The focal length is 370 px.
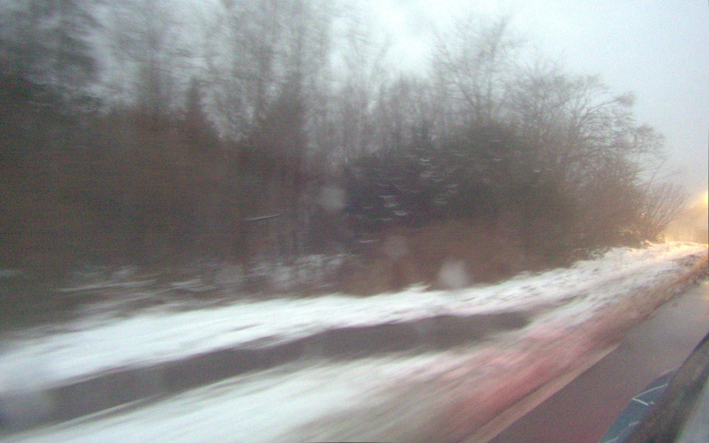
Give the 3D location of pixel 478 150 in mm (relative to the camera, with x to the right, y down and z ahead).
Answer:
(4325, -2183, 12345)

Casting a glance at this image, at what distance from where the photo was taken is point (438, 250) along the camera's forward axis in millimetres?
8201

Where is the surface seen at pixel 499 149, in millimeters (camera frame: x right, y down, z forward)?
(5054, -2213, 12368)

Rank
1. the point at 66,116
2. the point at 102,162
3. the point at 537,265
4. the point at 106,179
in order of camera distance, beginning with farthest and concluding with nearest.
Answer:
the point at 66,116
the point at 537,265
the point at 106,179
the point at 102,162

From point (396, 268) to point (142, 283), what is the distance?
4565mm

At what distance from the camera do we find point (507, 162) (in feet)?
38.0

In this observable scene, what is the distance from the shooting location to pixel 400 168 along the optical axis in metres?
11.3

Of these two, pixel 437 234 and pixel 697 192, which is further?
pixel 697 192

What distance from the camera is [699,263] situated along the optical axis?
480 inches

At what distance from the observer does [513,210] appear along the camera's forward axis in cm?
1092

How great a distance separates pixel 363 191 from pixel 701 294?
28.2 feet

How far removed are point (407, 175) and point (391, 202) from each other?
89 centimetres

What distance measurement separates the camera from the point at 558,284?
26.0 feet

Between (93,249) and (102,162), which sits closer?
(93,249)

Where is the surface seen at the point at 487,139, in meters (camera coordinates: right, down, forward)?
(4.75, -2.60, 12.67)

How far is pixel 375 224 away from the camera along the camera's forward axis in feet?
35.4

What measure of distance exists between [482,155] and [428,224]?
4.82m

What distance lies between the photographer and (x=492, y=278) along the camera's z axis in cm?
867

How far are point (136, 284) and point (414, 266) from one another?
5305 millimetres

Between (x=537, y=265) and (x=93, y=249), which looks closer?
(x=93, y=249)

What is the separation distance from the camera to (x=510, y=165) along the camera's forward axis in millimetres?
11285

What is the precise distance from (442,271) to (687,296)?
485 centimetres

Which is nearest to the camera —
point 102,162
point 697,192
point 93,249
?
point 93,249
